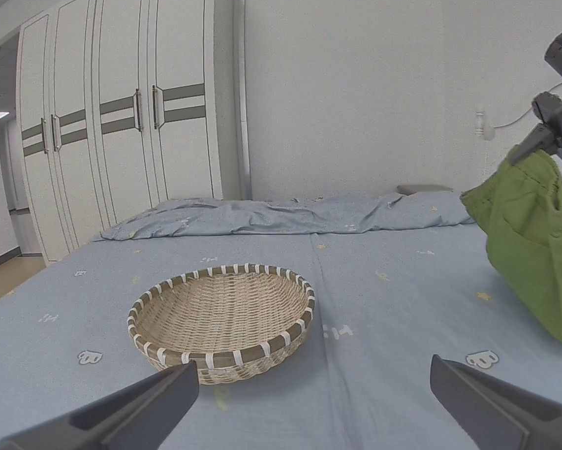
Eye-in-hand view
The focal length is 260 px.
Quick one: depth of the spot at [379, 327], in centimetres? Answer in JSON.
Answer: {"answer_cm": 38.3}
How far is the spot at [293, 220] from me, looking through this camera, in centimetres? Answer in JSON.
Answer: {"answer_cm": 91.5}
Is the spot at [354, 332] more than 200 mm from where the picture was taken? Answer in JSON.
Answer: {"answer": true}
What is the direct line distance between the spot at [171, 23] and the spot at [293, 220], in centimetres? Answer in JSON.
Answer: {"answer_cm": 130.4}
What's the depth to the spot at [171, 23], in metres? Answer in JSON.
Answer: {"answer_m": 1.162}
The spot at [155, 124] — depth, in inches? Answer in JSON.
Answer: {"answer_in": 52.3}
